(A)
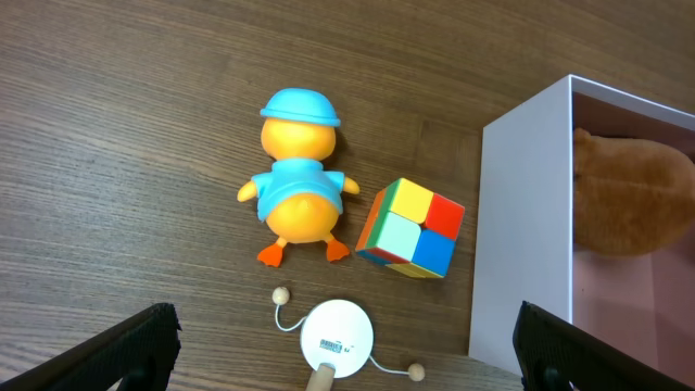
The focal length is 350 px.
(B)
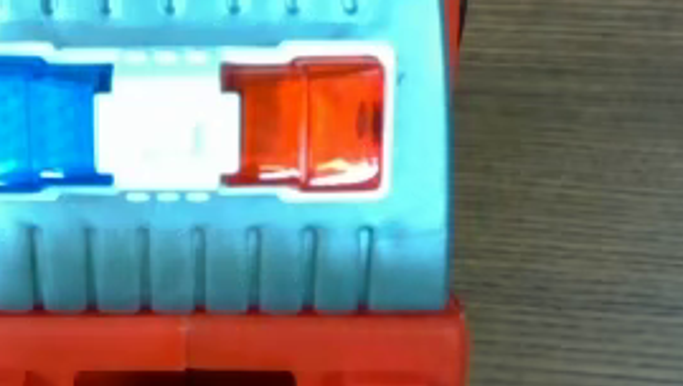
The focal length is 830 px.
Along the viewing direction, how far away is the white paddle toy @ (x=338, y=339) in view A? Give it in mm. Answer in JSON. {"value_mm": 236}
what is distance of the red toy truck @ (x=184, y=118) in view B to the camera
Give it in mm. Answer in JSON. {"value_mm": 65}
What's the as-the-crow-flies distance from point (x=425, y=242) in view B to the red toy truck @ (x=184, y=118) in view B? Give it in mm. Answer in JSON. {"value_mm": 22}
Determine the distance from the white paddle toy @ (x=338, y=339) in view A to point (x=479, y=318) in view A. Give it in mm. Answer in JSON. {"value_mm": 110}
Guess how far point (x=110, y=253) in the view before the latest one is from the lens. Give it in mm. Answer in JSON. {"value_mm": 223}
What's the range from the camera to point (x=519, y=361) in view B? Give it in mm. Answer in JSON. {"value_mm": 231}
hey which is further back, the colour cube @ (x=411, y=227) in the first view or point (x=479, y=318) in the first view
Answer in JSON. {"value": "point (x=479, y=318) in the first view"}
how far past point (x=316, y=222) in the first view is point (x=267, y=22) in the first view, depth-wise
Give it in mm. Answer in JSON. {"value_mm": 70}
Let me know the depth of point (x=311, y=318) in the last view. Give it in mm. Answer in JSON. {"value_mm": 69}
